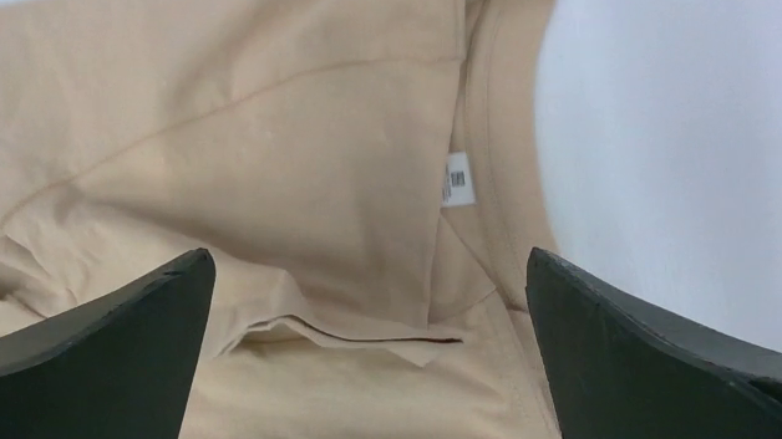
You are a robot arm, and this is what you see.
Query: To line up the gripper with the small white label at (457,178), which way, right or left, should the small white label at (457,178) be moved in the camera's view?
(A) left (B) right
Result: A
Query: If y grows downward from the top of the photo, does the small white label at (457,178) have a smaller y than the neckline at (496,86)?
(A) no (B) yes
Result: A
Query: Were the photo printed and hung upside down on a wall, which of the neckline at (496,86) or the small white label at (457,178) would be seen nearer the ceiling?
(A) the small white label (B) the neckline
Result: A
